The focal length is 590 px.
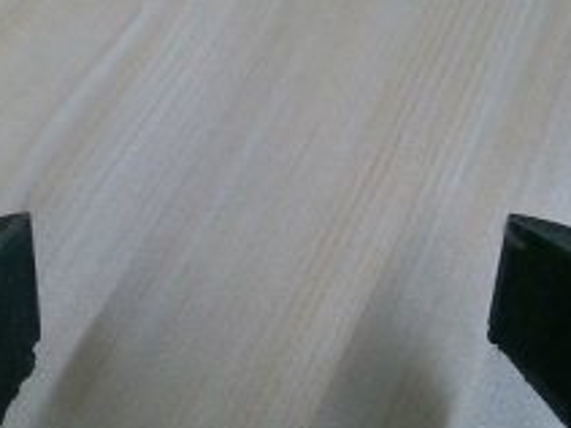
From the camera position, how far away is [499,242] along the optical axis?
5.26 inches

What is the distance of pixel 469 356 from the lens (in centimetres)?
12.2

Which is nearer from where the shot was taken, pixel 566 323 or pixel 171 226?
pixel 566 323

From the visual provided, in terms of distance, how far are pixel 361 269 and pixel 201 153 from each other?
0.044 m

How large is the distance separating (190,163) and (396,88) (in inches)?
2.16

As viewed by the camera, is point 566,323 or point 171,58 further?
point 171,58

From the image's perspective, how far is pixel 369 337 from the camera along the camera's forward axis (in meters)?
0.121

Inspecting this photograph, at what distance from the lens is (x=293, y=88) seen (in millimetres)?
145

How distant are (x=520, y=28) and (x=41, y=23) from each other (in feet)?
0.411

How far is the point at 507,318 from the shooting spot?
0.096m

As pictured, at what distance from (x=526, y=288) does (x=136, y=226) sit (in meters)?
0.076

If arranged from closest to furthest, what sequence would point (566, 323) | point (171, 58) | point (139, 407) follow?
point (566, 323), point (139, 407), point (171, 58)

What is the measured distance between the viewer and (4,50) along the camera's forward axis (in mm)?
141

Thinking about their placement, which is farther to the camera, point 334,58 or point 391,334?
point 334,58

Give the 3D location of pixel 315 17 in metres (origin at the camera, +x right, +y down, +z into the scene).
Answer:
(0.007, -0.052, 0.156)

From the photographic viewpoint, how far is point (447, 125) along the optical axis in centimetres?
14.6

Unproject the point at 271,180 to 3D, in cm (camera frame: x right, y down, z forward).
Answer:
(-0.3, -0.8, 13.4)

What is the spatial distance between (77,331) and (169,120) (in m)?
0.053

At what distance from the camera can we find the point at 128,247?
4.82 inches

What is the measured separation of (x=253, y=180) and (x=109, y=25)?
5.8 centimetres

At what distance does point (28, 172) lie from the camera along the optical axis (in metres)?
0.127

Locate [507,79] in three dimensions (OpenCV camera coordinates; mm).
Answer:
(55, -33, 153)

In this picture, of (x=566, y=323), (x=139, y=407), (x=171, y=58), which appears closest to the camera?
(x=566, y=323)
